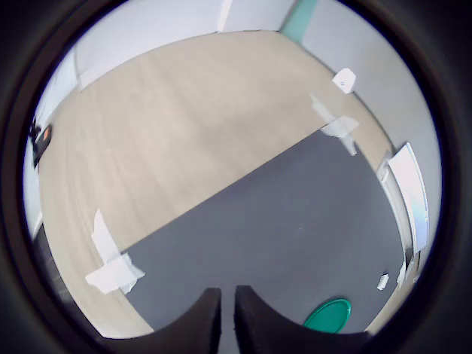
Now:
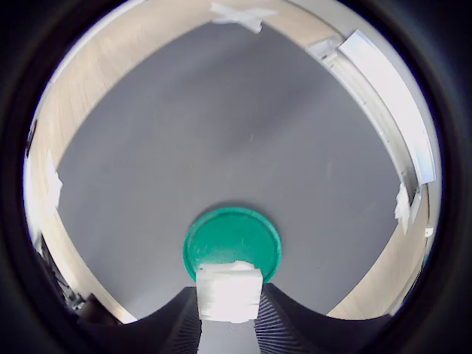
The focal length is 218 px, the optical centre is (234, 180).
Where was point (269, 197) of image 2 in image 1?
[350, 287]
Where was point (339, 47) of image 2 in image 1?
[389, 161]
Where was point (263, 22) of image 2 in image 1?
[354, 142]
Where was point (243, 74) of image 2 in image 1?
[348, 203]
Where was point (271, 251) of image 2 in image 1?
[345, 314]
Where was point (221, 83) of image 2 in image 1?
[337, 210]
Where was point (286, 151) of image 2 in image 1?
[362, 258]
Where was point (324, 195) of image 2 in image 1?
[371, 279]
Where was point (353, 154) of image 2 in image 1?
[387, 252]
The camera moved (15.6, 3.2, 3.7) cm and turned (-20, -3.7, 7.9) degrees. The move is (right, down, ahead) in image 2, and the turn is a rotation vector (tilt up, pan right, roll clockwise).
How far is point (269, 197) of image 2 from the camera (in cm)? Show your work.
Same point in image 1: (350, 287)
Lens distortion: too large to triangulate
Estimated depth ≈ 18.5 cm
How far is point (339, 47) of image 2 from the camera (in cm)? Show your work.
Same point in image 1: (389, 161)
Lens distortion: too large to triangulate
Estimated depth ≈ 21.3 cm
